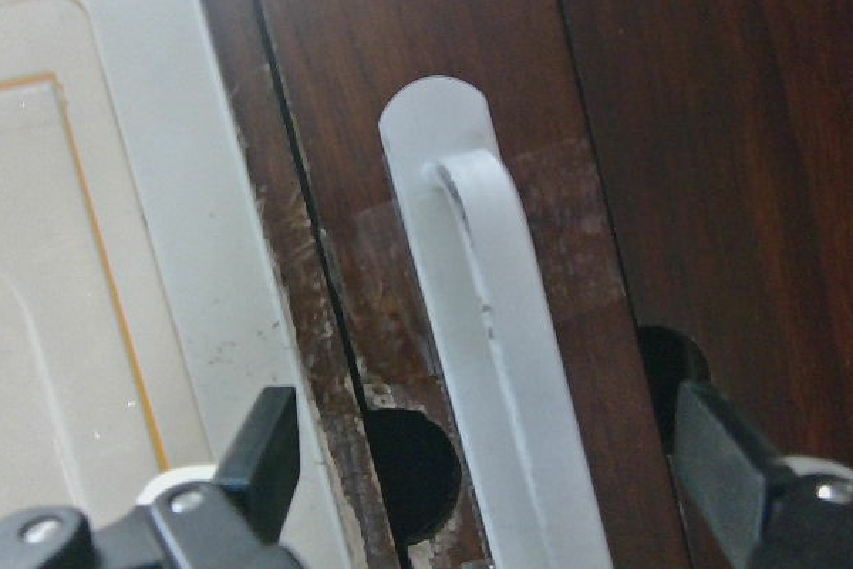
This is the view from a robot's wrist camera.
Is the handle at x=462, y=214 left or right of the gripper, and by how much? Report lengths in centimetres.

left: 0.6

